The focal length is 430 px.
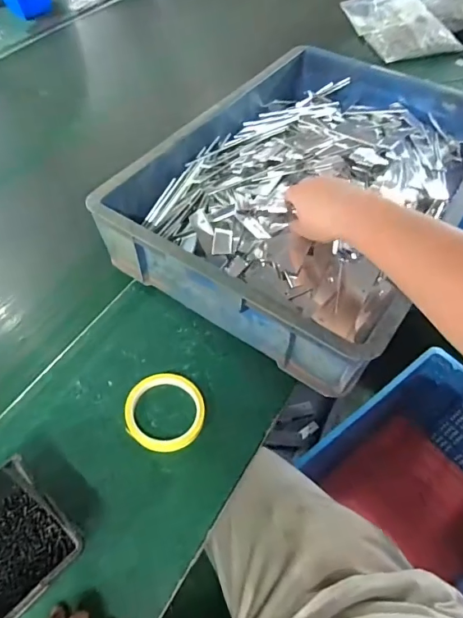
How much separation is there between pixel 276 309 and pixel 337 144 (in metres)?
0.39

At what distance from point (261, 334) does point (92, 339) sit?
0.23 m

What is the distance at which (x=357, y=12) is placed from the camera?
1.18 m

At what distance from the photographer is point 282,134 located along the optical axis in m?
0.73

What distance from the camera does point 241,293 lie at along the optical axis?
1.609 ft

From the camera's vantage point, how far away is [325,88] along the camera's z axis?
0.85 metres

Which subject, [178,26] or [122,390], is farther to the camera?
[178,26]

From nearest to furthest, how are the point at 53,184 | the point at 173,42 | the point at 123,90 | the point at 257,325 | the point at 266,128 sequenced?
1. the point at 257,325
2. the point at 266,128
3. the point at 53,184
4. the point at 123,90
5. the point at 173,42

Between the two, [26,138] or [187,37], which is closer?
[26,138]

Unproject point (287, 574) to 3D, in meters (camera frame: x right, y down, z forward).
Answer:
(0.070, 0.342, 0.575)

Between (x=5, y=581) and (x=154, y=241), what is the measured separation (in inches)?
15.26

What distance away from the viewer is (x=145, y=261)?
0.60 m

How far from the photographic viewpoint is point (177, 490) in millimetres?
484

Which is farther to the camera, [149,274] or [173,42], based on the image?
[173,42]

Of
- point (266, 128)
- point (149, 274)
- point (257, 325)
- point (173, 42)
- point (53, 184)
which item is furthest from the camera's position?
point (173, 42)

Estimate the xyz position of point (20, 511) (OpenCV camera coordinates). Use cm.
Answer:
(-22.3, 21.2, 45.5)

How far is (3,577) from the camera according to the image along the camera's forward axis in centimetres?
42.6

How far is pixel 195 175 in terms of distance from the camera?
0.67 metres

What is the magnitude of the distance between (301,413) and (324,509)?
69.7 cm

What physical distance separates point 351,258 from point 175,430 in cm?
31.6

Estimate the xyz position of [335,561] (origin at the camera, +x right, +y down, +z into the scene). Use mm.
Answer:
(132, 324, 575)

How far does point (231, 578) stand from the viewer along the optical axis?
25.31 inches

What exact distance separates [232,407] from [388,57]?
40.30 inches
